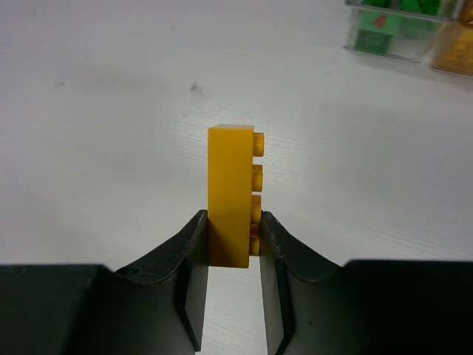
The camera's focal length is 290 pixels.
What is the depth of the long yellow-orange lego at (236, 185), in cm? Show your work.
Real span ≈ 6.3 cm
Edge pixels: (236, 126), (236, 267)
Apparent span = 267 - 126 = 141 px
Depth = focal length · real span / apparent span = 290 · 6.3 / 141 = 13.0 cm
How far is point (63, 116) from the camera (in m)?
0.365
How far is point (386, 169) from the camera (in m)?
0.260
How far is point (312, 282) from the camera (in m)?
0.042
